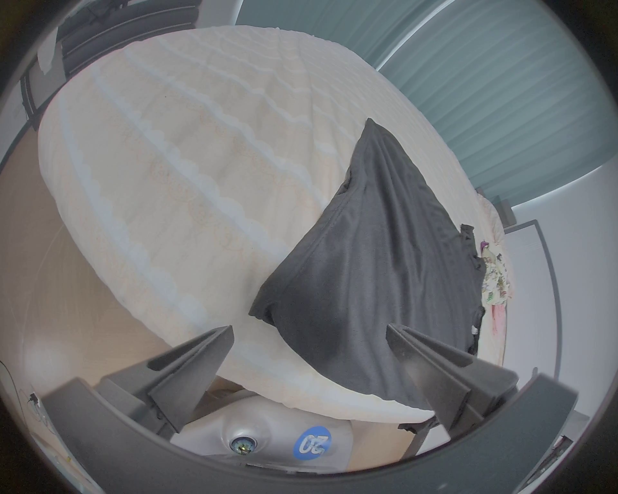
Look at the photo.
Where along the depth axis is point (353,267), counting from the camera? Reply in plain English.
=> In camera coordinates, point (353,267) has a depth of 6.3 in.
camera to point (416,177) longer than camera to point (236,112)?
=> yes
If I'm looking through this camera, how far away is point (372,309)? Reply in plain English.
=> Along the camera's viewing axis, point (372,309) is 6.2 in out.
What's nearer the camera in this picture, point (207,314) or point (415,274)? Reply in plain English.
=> Comparing point (207,314) with point (415,274), the nearer to the camera is point (207,314).
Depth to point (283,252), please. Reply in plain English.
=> The camera sees point (283,252) at a depth of 5.7 in.
